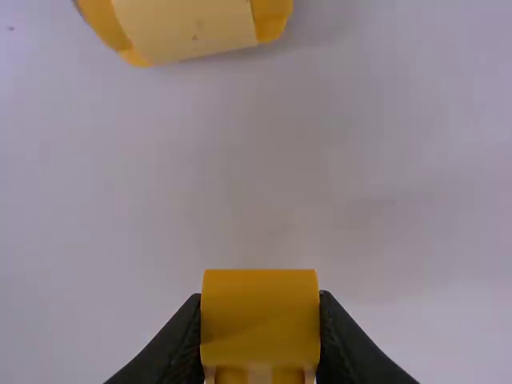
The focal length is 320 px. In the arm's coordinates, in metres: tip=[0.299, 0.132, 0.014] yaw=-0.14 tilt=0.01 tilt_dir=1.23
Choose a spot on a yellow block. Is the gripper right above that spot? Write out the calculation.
Yellow block: at (260, 321)
Where the gripper would land: (259, 310)
Gap right in the picture ≈ 0.001 m
Gap up in the picture ≈ 0.007 m, after correcting for the viewing angle (in raw pixels, the point is below the landing spot)
Picture right, in the arm's axes = (cos(yaw), sin(yaw)) = (cos(-0.14), sin(-0.14)) = (0.990, -0.140)
Picture up, in the arm's axes = (-sin(yaw), cos(yaw)) = (0.140, 0.990)
Move = gap right × picture right + gap up × picture up = 0.001 × (0.990, -0.140) + 0.007 × (0.140, 0.990) = (0.002, 0.007) m
Target = tip + move = (0.299, 0.132) + (0.002, 0.007) = (0.301, 0.139) m
Length of the move = √(0.002² + 0.007²) = 0.007 m
Lined up (within 0.02 m)? 0.007 < 0.02, so yes
